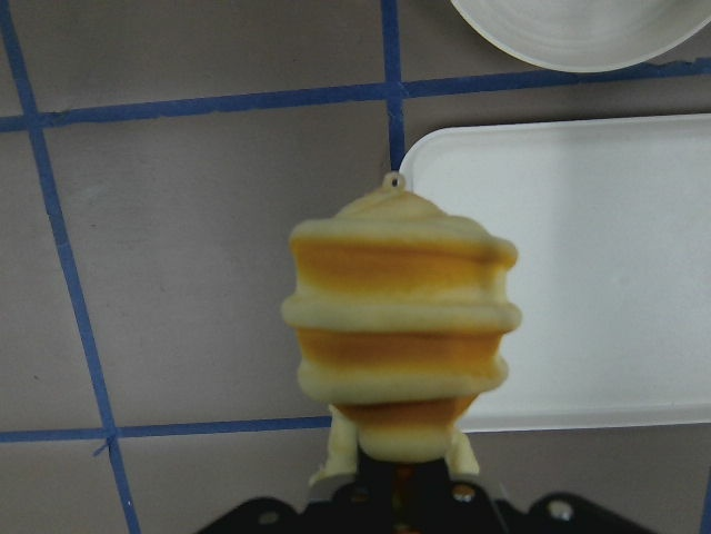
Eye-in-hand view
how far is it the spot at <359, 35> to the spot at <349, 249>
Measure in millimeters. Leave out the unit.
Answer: 244
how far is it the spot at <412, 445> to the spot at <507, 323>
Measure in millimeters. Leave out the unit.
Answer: 36
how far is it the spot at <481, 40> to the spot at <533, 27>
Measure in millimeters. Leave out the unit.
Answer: 31
